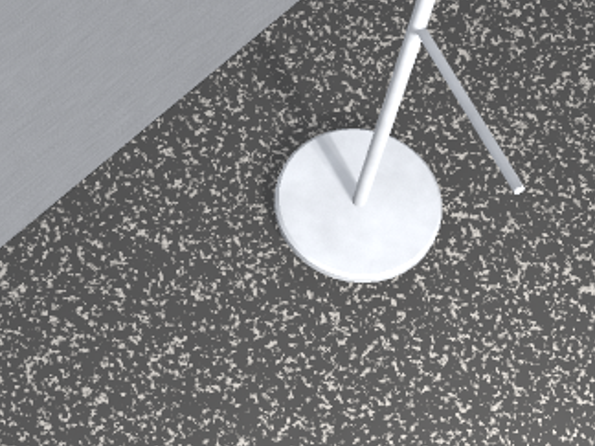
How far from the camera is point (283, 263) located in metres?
1.482

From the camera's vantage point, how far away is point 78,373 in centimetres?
141.6

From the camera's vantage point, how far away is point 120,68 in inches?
101.20

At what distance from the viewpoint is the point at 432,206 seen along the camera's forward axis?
1.507 metres

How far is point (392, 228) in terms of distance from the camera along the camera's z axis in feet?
4.897

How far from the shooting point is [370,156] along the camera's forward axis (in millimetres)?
1419

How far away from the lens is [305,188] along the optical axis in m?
1.500
